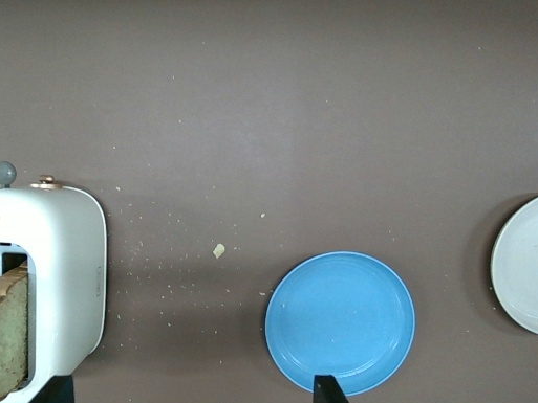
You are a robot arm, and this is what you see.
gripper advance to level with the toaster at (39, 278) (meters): 0.225
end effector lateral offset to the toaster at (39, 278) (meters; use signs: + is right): -0.164
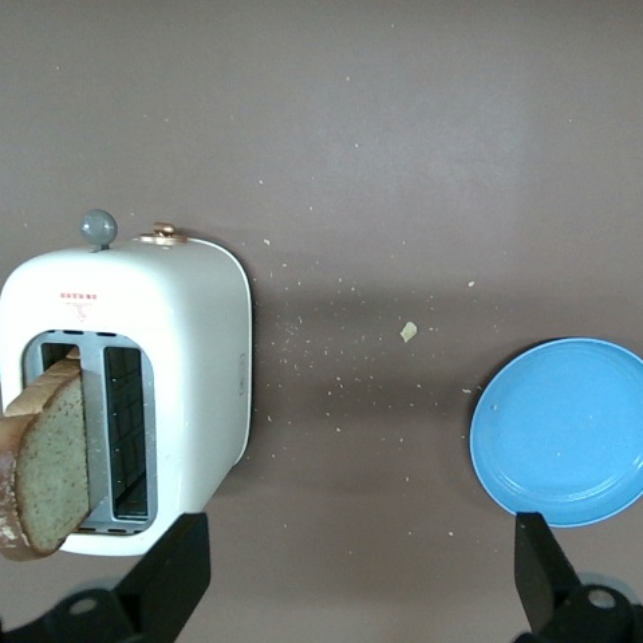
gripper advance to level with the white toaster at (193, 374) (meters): 0.197
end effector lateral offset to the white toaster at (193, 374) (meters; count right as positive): -0.131
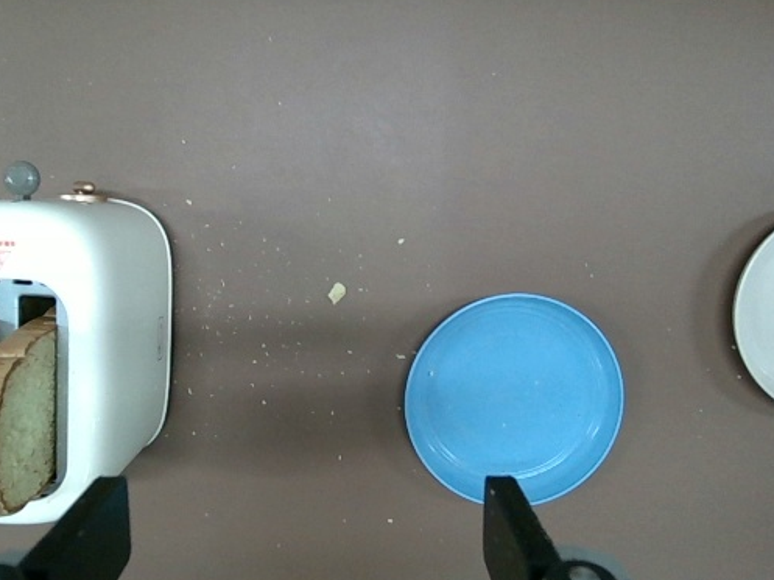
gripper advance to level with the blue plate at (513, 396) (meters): 0.386
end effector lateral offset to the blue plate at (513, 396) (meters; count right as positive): 0.164
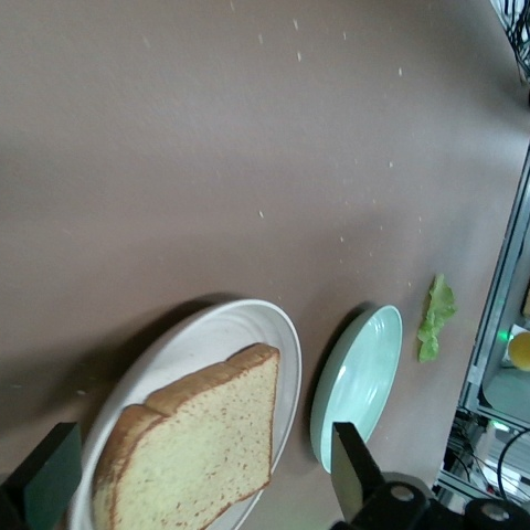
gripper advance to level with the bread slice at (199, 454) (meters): 0.099
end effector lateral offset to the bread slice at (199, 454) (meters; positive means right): -0.012
